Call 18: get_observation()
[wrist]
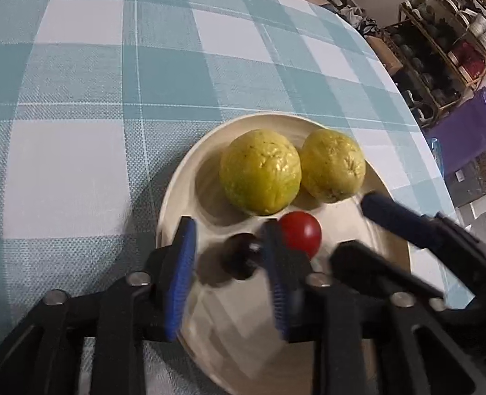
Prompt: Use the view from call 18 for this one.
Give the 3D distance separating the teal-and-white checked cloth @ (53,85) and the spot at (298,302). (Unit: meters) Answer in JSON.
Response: {"answer_m": 0.191}

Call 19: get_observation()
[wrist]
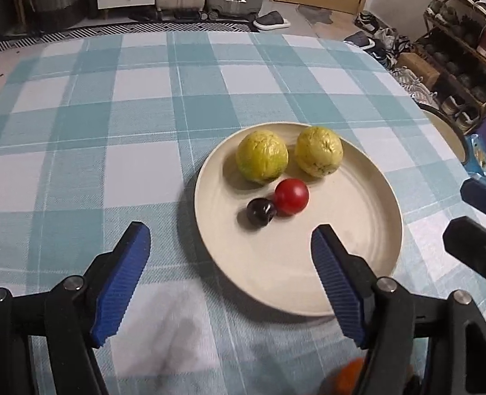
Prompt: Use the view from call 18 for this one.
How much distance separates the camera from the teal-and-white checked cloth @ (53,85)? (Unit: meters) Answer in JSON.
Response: {"answer_m": 0.149}

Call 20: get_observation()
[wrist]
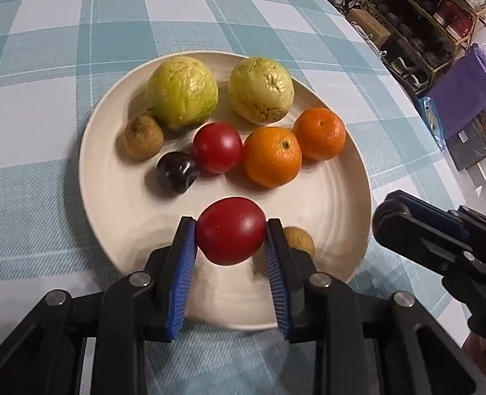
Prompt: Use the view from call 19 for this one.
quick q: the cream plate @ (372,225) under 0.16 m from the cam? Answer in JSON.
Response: {"answer": false}

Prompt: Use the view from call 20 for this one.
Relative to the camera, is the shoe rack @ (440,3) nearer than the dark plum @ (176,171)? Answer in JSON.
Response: {"answer": false}

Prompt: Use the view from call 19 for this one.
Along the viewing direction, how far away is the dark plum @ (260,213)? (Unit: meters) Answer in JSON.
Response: {"answer_m": 0.234}

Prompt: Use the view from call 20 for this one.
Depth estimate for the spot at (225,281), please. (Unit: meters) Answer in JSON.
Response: {"answer_m": 0.161}

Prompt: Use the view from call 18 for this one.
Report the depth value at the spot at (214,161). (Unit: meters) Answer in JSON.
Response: {"answer_m": 0.169}

